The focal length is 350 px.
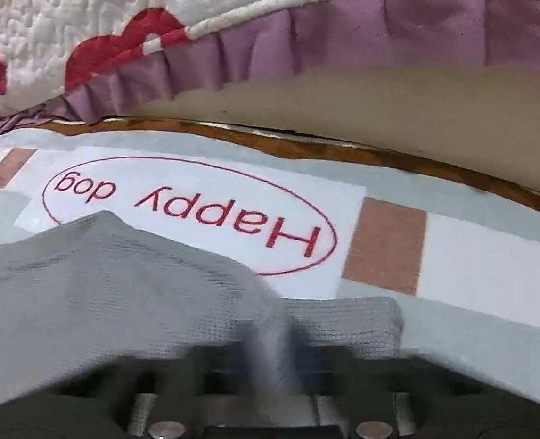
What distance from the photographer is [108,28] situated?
25.0 centimetres

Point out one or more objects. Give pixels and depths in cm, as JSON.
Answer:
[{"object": "checked mat", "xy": [488, 262], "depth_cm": 18.8}, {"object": "purple frill", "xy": [370, 41], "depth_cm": 18.1}]

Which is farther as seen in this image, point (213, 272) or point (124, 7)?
point (124, 7)

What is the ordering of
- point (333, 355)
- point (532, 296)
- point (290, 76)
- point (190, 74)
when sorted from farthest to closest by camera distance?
point (190, 74), point (290, 76), point (532, 296), point (333, 355)

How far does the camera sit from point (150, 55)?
260 millimetres

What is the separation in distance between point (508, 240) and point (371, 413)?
0.20 m

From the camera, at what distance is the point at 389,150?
0.831 feet

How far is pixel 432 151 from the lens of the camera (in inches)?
9.16

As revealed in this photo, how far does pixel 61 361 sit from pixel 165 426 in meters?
0.14

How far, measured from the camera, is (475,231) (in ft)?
0.67

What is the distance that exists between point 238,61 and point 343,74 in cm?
7.6

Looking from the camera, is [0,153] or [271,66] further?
[0,153]

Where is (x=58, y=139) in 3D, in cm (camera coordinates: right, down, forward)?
(-24.3, -9.8, 34.9)

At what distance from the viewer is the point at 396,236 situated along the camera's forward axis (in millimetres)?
209

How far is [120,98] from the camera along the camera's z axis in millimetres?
310

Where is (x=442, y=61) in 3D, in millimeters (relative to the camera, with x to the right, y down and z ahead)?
(96, -91, 168)

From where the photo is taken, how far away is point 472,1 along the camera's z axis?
135 millimetres

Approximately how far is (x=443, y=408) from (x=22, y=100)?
1.707ft
